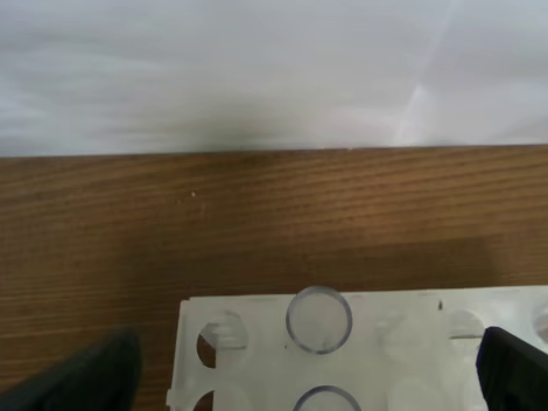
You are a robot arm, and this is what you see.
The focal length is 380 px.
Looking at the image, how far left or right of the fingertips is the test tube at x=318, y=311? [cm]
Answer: 0.2 to the right
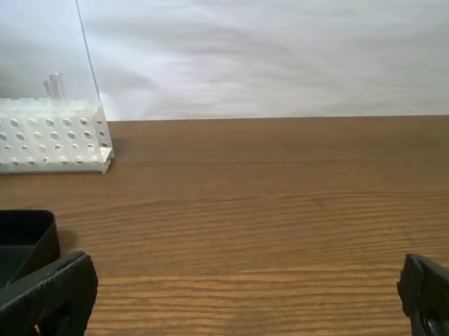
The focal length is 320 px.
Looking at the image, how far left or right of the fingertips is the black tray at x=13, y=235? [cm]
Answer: 25.1 to the left
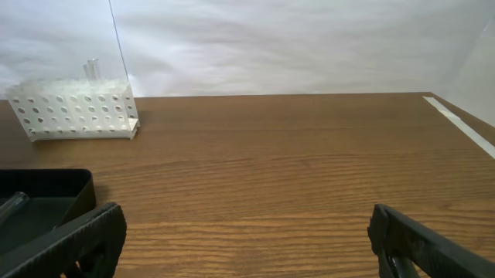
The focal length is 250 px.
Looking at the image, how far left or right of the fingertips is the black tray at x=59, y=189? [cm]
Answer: 25.1 to the left
